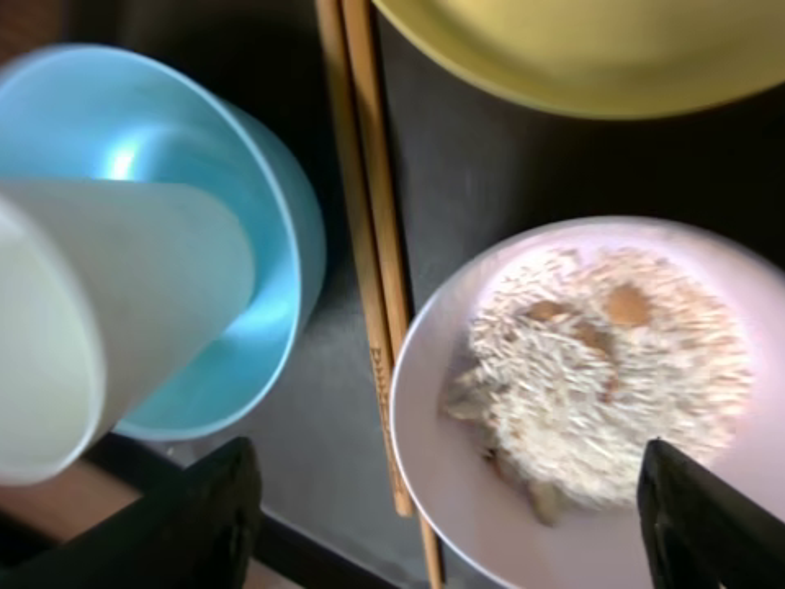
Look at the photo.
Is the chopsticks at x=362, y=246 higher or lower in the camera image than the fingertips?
Higher.
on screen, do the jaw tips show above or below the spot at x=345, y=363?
Below.
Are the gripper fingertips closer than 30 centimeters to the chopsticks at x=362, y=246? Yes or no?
Yes.
